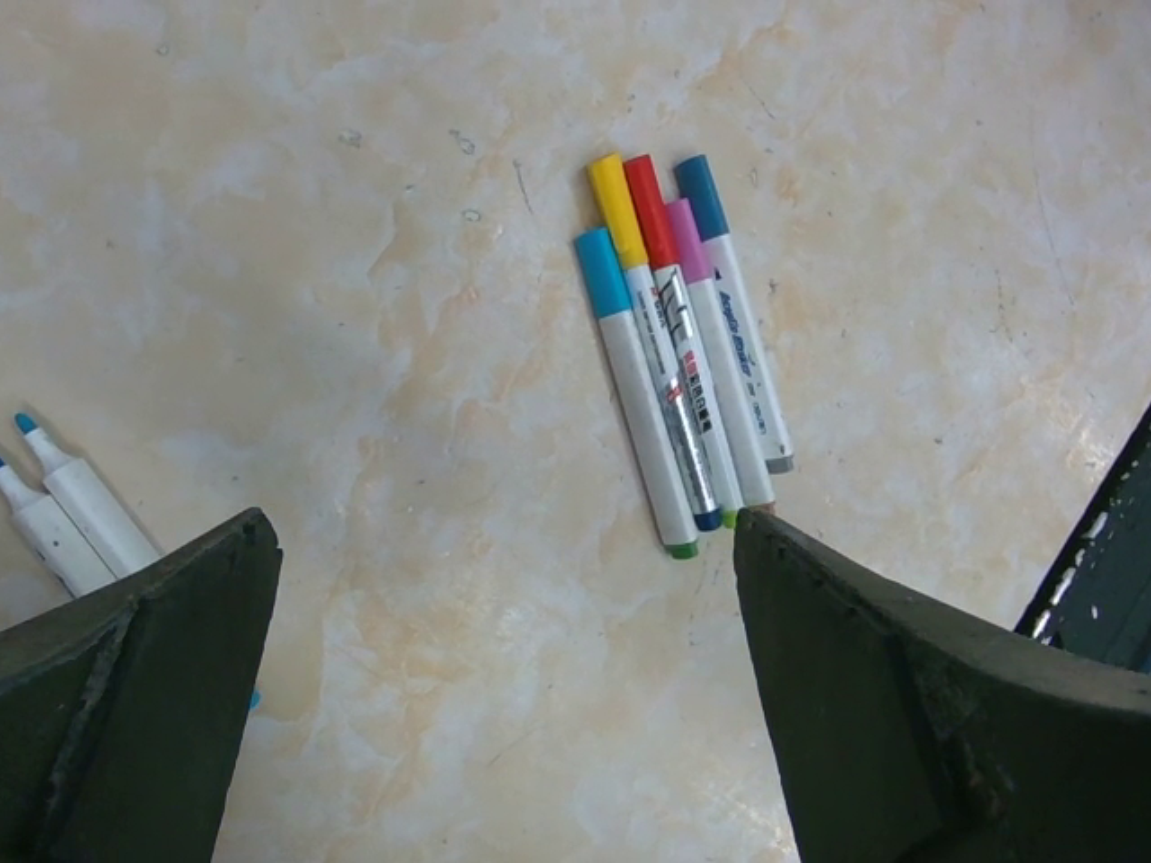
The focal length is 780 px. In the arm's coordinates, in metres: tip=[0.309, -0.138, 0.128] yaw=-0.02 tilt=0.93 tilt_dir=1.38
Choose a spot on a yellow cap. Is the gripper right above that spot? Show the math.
Yellow cap: at (606, 171)
Spot straight below the gripper: (431, 502)
Gap right in the picture ~ 0.060 m
Gap up in the picture ~ 0.115 m
Picture right, in the arm's axes = (cos(yaw), sin(yaw)) = (cos(-0.02), sin(-0.02)) = (1.000, -0.020)
Picture up, in the arm's axes = (-sin(yaw), cos(yaw)) = (0.020, 1.000)
Move = gap right * picture right + gap up * picture up = 0.060 * (1.000, -0.020) + 0.115 * (0.020, 1.000) = (0.062, 0.114) m
Target = tip + move = (0.309, -0.138) + (0.062, 0.114) = (0.371, -0.024) m
Distance to move = sqrt(0.062**2 + 0.114**2) = 0.130 m
Lined up (within 0.02 m)? 0.130 >= 0.02, so no
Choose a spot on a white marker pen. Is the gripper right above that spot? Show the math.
White marker pen: at (71, 480)
Spot straight below the gripper: (431, 502)
Gap right in the picture ~ -0.107 m
Gap up in the picture ~ 0.009 m
Picture right, in the arm's axes = (cos(yaw), sin(yaw)) = (cos(-0.02), sin(-0.02)) = (1.000, -0.020)
Picture up, in the arm's axes = (-sin(yaw), cos(yaw)) = (0.020, 1.000)
Move = gap right * picture right + gap up * picture up = -0.107 * (1.000, -0.020) + 0.009 * (0.020, 1.000) = (-0.107, 0.011) m
Target = tip + move = (0.309, -0.138) + (-0.107, 0.011) = (0.202, -0.127) m
Distance to move = sqrt((-0.107)**2 + 0.011**2) = 0.108 m
Lined up (within 0.02 m)? 0.108 >= 0.02, so no
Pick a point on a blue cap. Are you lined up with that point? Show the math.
Blue cap: at (691, 171)
Spot straight below the gripper: (431, 502)
Gap right in the picture ~ 0.095 m
Gap up in the picture ~ 0.121 m
Picture right, in the arm's axes = (cos(yaw), sin(yaw)) = (cos(-0.02), sin(-0.02)) = (1.000, -0.020)
Picture up, in the arm's axes = (-sin(yaw), cos(yaw)) = (0.020, 1.000)
Move = gap right * picture right + gap up * picture up = 0.095 * (1.000, -0.020) + 0.121 * (0.020, 1.000) = (0.097, 0.119) m
Target = tip + move = (0.309, -0.138) + (0.097, 0.119) = (0.406, -0.019) m
Distance to move = sqrt(0.097**2 + 0.119**2) = 0.154 m
Lined up (within 0.02 m)? 0.154 >= 0.02, so no
